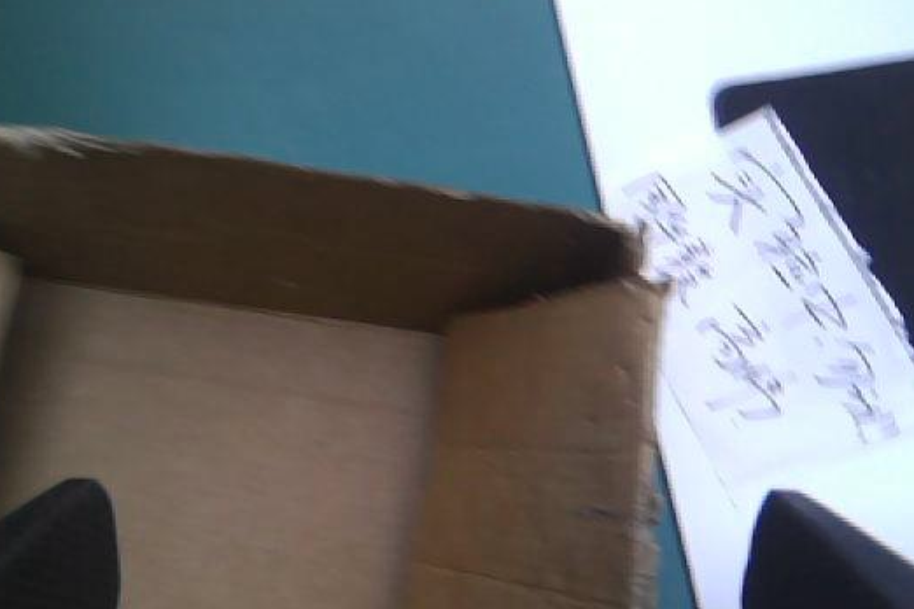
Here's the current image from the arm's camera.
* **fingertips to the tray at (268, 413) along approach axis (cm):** 18.3
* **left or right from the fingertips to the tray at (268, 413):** left
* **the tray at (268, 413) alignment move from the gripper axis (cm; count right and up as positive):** [-5.9, -7.3]
